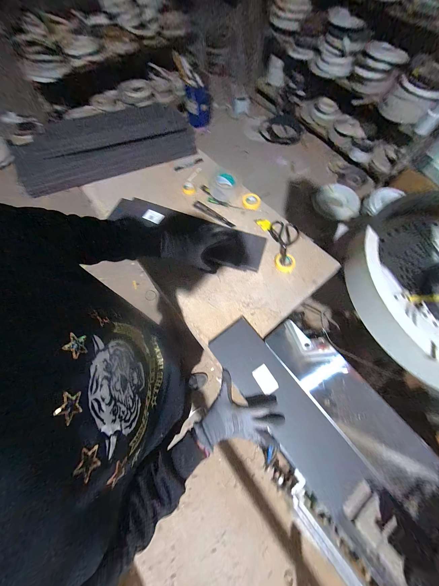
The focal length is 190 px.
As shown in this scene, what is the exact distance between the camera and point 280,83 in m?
1.899

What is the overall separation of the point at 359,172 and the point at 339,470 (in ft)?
8.079

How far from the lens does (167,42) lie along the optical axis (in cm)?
179.0

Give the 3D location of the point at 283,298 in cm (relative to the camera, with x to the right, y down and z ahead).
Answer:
(19.6, 1.6, 58.8)

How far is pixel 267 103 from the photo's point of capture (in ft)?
6.771

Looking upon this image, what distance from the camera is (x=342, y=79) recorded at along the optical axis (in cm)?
166.2

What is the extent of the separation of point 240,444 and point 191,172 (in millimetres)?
1557

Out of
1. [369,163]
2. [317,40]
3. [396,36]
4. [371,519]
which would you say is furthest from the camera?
[369,163]

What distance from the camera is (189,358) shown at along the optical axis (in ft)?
4.803

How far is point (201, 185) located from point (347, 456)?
92.7cm

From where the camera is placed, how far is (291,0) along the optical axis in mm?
1448

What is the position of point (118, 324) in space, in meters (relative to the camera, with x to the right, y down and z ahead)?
(-0.150, 0.047, 0.287)

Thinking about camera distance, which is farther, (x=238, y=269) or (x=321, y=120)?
(x=321, y=120)

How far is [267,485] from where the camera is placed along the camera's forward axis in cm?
116.2

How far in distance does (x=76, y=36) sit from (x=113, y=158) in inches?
63.37

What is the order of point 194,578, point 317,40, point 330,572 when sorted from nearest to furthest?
1. point 330,572
2. point 194,578
3. point 317,40

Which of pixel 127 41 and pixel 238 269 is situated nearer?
pixel 238 269

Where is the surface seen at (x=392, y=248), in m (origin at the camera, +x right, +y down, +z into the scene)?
(0.585, -0.151, 0.655)

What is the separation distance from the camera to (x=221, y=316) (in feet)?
1.899

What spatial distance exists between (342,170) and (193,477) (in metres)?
2.944

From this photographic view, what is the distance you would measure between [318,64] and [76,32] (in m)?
1.881

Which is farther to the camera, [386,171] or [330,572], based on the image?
[386,171]

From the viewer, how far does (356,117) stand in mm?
1783
